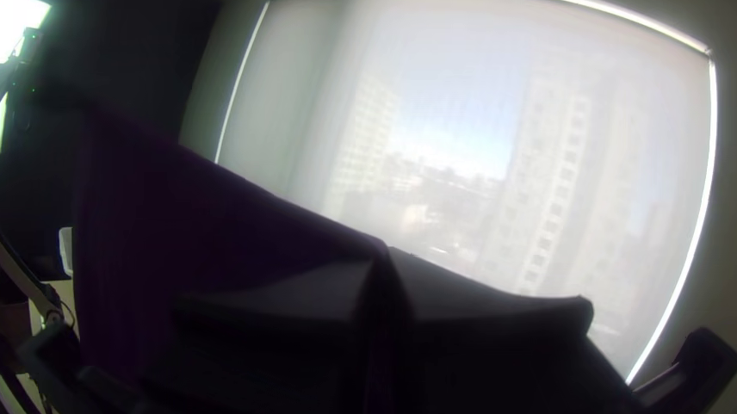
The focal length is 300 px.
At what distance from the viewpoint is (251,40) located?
1.232 m

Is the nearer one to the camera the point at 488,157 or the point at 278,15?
the point at 488,157

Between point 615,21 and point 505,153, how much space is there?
22.50 inches

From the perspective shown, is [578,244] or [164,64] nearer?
[578,244]

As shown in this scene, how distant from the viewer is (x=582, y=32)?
1.865 feet

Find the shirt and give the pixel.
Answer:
(202, 221)

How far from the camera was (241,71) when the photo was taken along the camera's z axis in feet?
4.168

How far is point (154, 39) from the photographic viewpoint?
1162 millimetres

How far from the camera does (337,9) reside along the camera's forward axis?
0.979 metres

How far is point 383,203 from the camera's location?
921mm

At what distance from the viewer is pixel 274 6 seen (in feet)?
3.840

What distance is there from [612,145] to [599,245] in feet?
0.877

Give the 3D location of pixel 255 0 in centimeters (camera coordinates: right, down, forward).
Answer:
(-64.4, -110.5, 124.0)

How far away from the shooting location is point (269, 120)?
1167 millimetres

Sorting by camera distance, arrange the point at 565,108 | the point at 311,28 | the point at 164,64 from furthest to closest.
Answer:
the point at 164,64 > the point at 311,28 > the point at 565,108

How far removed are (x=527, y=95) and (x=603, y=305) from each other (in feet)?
2.076

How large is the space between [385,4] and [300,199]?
789 mm

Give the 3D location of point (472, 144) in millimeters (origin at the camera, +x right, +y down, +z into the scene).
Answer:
(287, -171, 771)
